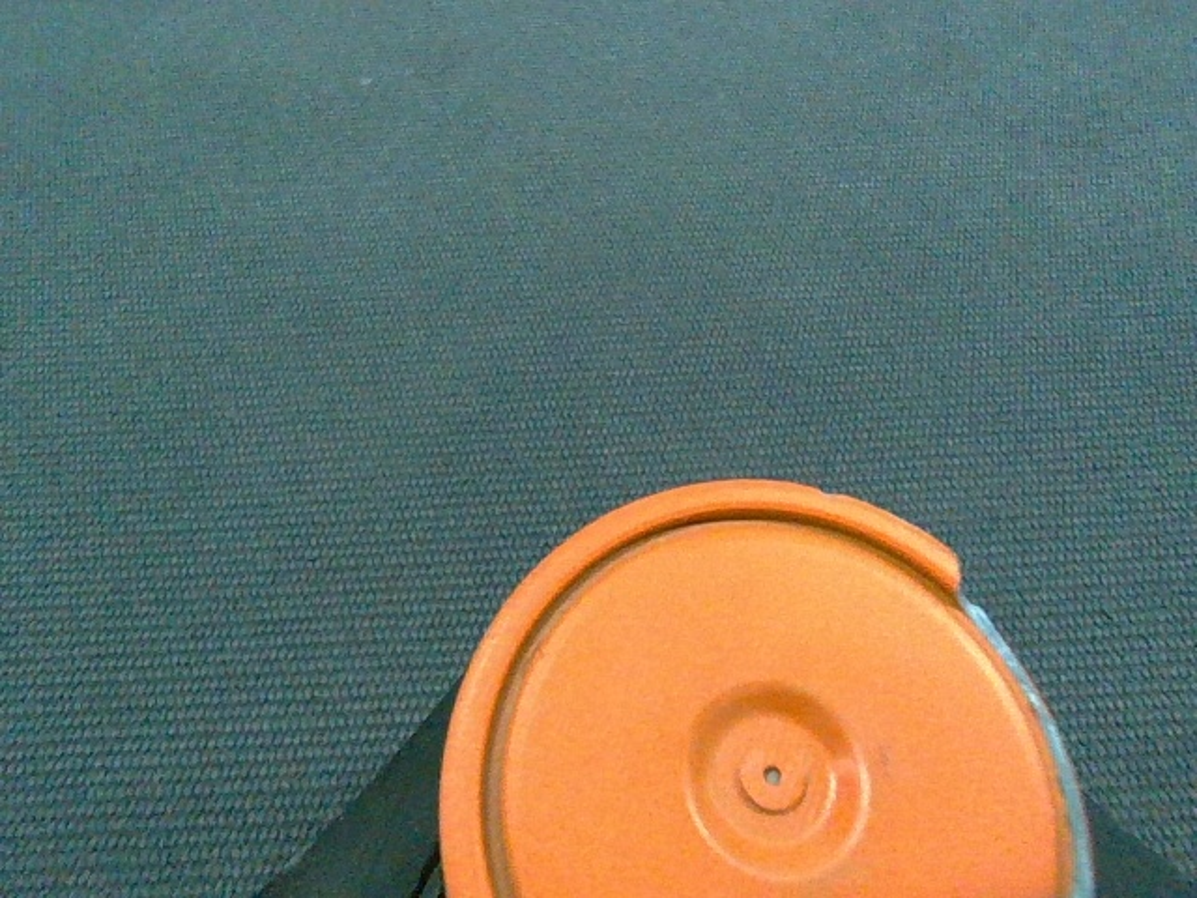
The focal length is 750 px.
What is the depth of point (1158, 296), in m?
0.179
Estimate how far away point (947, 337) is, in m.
0.172
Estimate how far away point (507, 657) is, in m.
0.066
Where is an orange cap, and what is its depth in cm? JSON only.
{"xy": [741, 693], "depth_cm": 6.5}
